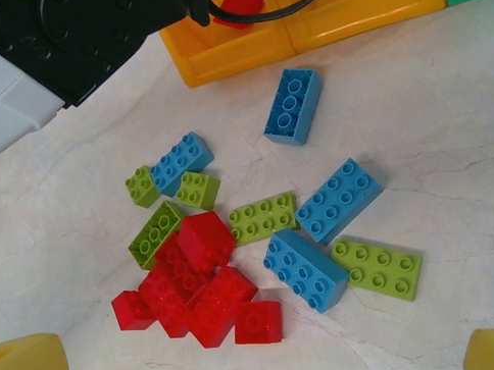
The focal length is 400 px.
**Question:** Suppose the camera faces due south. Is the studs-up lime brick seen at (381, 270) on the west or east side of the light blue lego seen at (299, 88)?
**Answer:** west

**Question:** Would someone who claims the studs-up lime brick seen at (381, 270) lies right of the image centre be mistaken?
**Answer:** no

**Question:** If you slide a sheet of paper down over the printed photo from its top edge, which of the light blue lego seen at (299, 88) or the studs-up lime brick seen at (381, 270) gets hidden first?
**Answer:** the light blue lego

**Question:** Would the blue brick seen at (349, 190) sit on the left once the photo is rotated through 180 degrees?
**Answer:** yes

